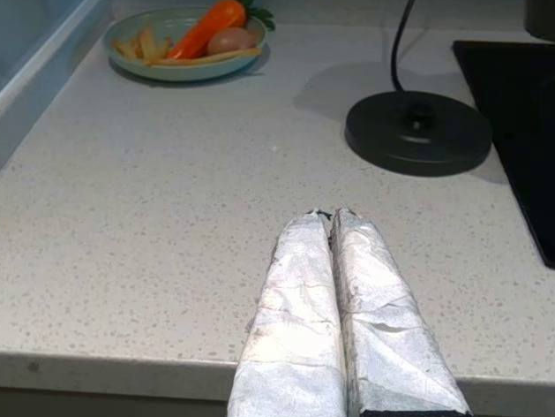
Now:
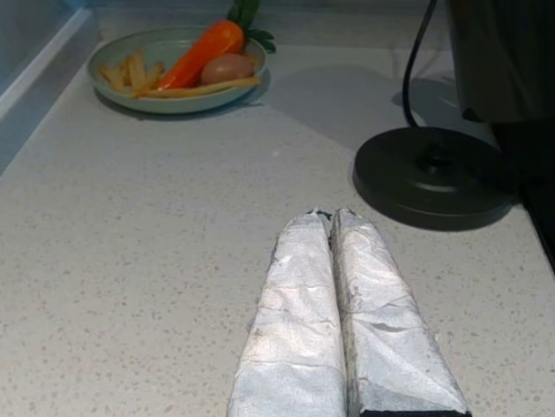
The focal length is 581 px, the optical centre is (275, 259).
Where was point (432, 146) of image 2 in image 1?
[416, 105]
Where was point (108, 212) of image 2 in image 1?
[126, 161]
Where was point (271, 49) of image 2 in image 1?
[270, 27]
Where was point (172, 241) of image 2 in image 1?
[184, 184]
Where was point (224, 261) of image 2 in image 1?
[230, 200]
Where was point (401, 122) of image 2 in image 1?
[389, 87]
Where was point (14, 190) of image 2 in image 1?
[41, 144]
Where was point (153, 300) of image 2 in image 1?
[169, 230]
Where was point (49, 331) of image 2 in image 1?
[79, 254]
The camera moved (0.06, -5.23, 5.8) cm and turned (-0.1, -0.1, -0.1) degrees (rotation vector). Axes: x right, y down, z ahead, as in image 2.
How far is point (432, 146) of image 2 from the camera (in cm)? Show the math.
Same point in image 1: (416, 105)
Lens distortion: small
Without the rotation = (416, 105) rotated by (0.1, 0.1, 0.1) degrees = (417, 104)
Shift in y = 104 − 146 = -42 px
Pixels from centre = 104 − 259 = -155 px
Depth = (focal length × move down − pixels from centre × move ahead) / shift = (581 × (-5.23) − (-155) × 5.8) / (-42) = (-3038.63 − (-899)) / (-42) = -2139.63 / (-42) = 50.9 cm
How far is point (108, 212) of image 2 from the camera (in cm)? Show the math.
Same point in image 1: (126, 161)
Lens distortion: small
Without the rotation = (126, 161) rotated by (0.1, 0.1, 0.1) degrees = (127, 160)
Shift in y = 160 − 212 = -52 px
Pixels from centre = 160 − 259 = -99 px
Depth = (focal length × move down − pixels from centre × move ahead) / shift = (581 × (-5.23) − (-99) × 5.8) / (-52) = (-3038.63 − (-574.2)) / (-52) = -2464.43 / (-52) = 47.4 cm
